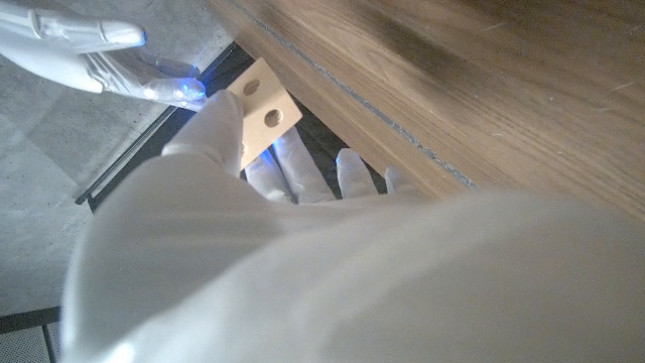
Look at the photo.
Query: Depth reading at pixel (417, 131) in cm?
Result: 29.3
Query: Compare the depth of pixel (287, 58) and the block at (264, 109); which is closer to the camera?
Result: block at (264, 109)
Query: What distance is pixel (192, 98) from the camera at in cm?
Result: 28.5
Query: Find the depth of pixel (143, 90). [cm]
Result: 26.2
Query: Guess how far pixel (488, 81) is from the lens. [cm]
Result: 16.6
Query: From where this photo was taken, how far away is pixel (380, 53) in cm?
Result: 24.1
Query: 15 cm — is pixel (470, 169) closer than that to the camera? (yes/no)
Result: No.
